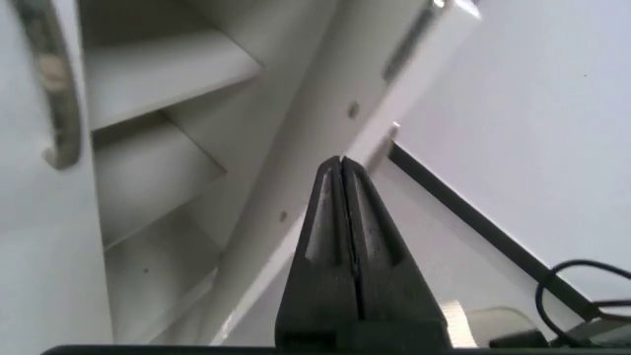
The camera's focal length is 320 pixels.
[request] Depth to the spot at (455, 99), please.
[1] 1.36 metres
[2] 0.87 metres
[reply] [1] 1.36 metres
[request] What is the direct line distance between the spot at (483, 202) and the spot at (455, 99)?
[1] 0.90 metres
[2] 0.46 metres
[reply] [2] 0.46 metres
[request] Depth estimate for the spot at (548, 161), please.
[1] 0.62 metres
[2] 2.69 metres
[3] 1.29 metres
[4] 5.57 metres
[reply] [3] 1.29 metres
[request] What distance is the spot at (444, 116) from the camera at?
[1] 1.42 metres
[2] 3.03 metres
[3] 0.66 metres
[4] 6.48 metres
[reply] [1] 1.42 metres
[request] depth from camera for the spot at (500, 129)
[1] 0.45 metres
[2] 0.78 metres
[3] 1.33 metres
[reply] [3] 1.33 metres
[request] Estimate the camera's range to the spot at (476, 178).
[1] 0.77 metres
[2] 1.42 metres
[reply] [2] 1.42 metres
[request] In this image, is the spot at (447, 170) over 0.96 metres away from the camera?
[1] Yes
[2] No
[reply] [1] Yes
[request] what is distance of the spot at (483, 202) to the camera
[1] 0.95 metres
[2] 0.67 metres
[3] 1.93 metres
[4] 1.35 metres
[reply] [4] 1.35 metres
